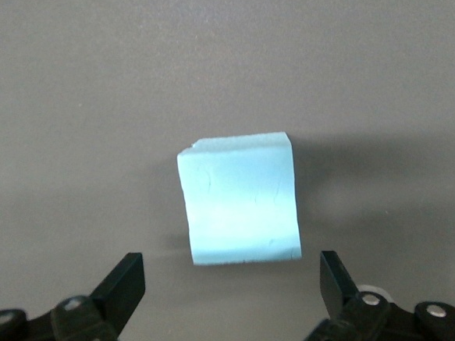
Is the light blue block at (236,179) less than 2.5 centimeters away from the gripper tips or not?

nope

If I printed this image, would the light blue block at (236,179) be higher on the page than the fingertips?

yep

